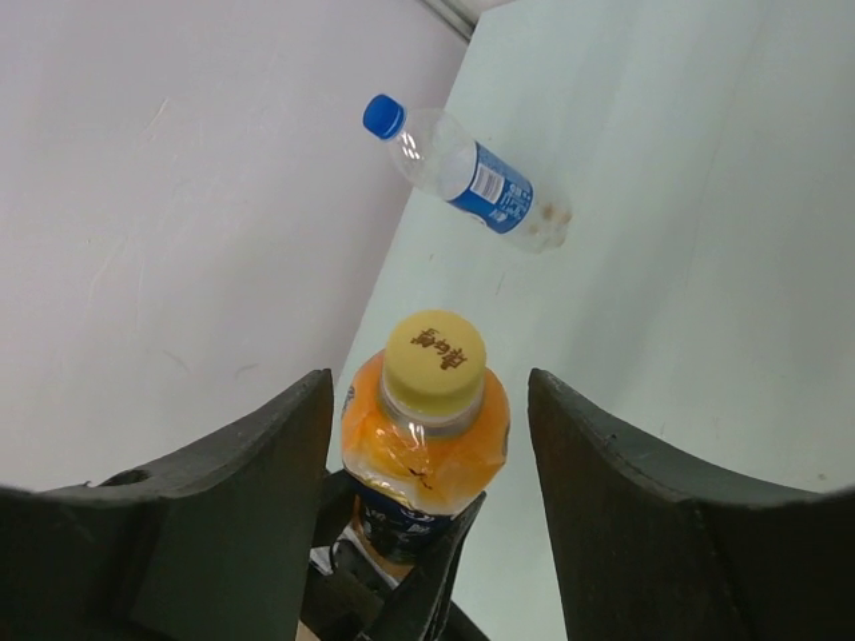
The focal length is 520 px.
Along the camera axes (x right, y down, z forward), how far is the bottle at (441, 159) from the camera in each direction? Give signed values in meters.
0.007, -0.134, 0.428

